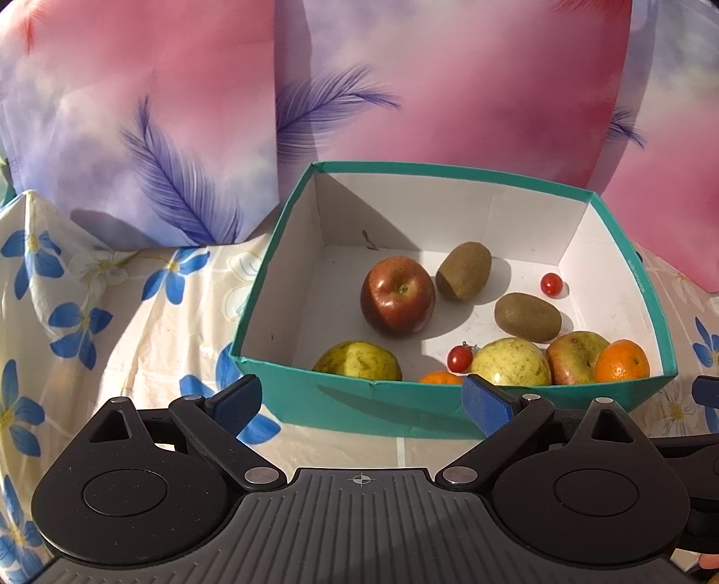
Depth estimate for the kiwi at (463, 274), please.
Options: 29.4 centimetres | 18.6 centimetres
29.4 centimetres
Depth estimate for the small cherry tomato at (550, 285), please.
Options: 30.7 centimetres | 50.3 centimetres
30.7 centimetres
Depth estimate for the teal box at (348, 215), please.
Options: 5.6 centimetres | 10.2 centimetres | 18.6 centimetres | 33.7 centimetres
33.7 centimetres
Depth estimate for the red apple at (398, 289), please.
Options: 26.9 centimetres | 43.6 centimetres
26.9 centimetres
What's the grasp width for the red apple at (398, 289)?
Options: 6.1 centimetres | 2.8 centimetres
6.1 centimetres
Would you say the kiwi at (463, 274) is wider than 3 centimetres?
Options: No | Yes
Yes
